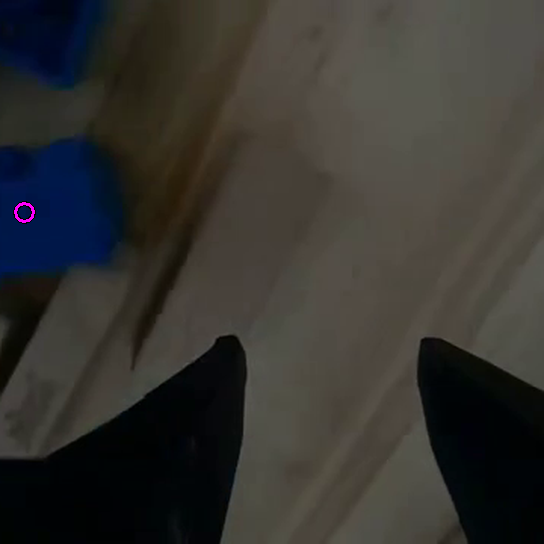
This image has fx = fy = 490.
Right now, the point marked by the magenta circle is 0.07 meters from the gripper tips.
